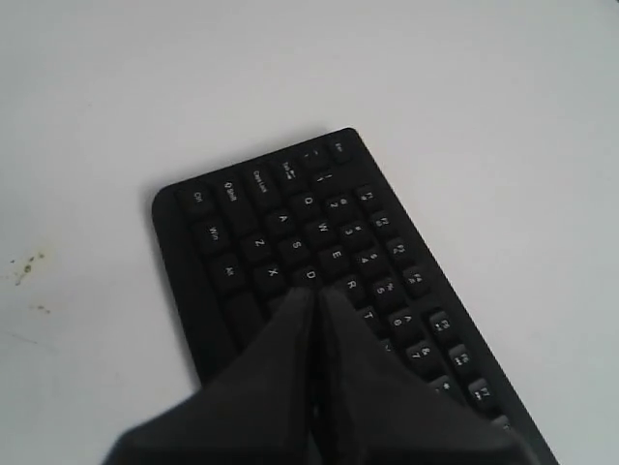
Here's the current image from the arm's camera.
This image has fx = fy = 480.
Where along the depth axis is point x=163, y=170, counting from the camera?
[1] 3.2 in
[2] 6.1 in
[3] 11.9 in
[3]
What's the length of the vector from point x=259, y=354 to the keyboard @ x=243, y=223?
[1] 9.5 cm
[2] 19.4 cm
[2]
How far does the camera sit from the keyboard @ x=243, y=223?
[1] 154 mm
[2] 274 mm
[2]
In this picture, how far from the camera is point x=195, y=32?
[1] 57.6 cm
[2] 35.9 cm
[2]
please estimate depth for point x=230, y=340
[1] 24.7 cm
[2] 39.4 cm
[1]
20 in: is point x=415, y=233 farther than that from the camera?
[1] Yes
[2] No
[2]
